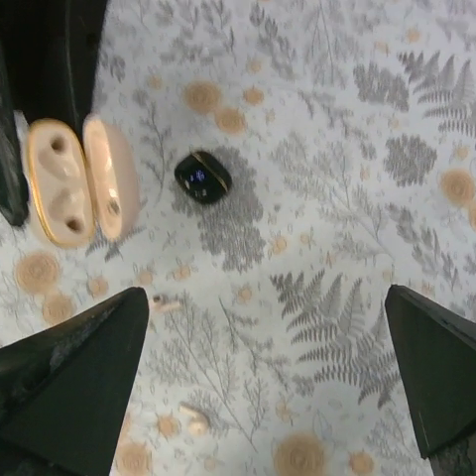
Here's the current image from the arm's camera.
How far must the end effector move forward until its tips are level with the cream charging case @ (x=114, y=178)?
About 5.4 centimetres along the axis.
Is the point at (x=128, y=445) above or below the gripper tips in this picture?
In the picture, the point at (x=128, y=445) is below the gripper tips.
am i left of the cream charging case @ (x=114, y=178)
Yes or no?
No.
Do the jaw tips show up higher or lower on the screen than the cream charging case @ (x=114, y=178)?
In the photo, the jaw tips appear lower than the cream charging case @ (x=114, y=178).
